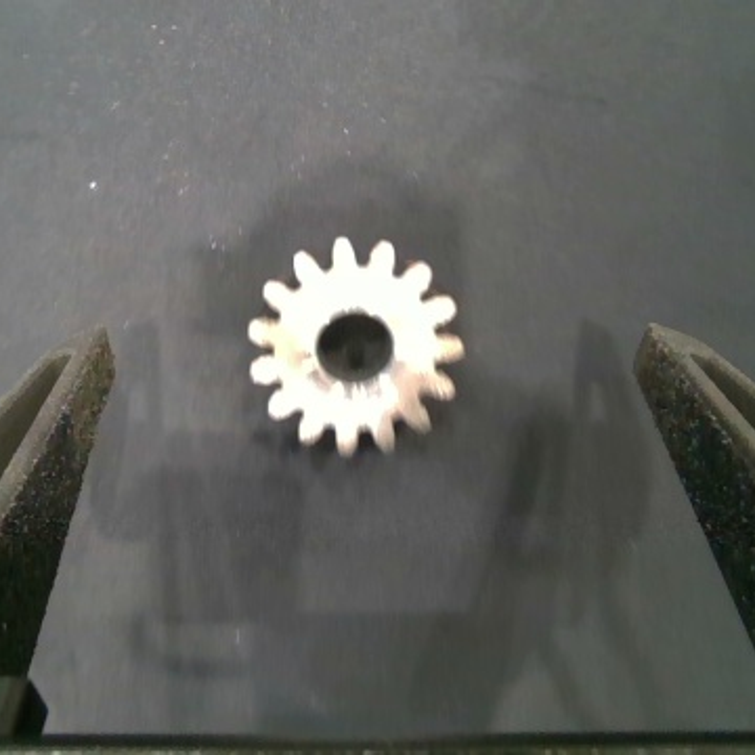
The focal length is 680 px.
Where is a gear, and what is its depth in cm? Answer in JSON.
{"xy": [355, 342], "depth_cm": 15.8}
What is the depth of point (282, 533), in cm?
16.9
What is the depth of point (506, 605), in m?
0.170
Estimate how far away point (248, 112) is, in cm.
15.2
